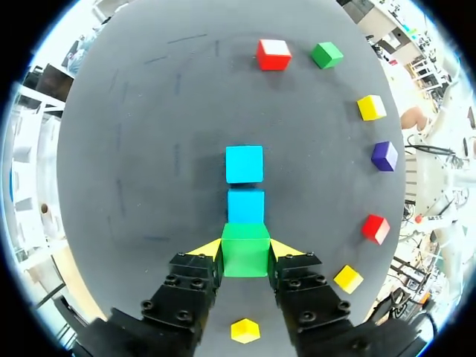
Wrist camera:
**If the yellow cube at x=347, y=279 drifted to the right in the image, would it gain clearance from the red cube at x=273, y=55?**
yes

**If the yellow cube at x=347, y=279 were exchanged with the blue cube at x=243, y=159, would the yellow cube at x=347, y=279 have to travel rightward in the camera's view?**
no

